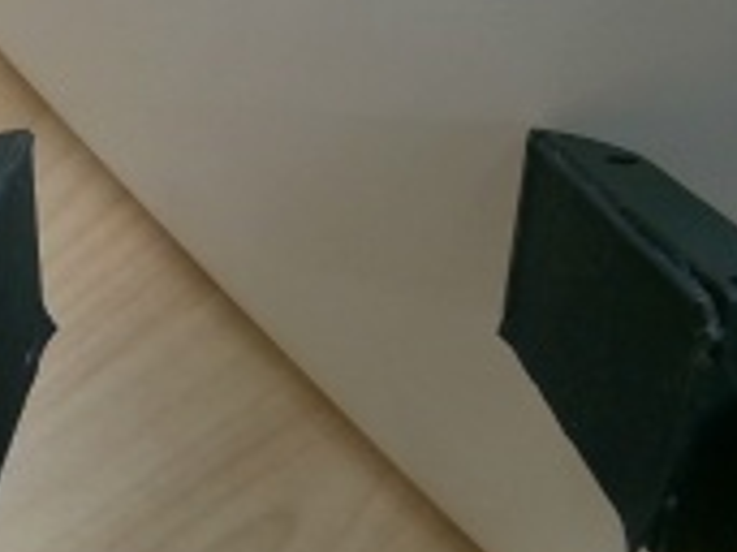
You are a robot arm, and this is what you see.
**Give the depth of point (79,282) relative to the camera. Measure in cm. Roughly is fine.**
~20 cm.

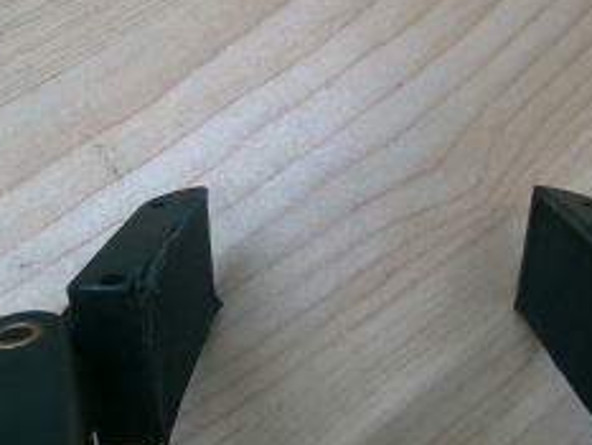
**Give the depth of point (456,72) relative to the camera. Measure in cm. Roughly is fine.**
~12 cm.

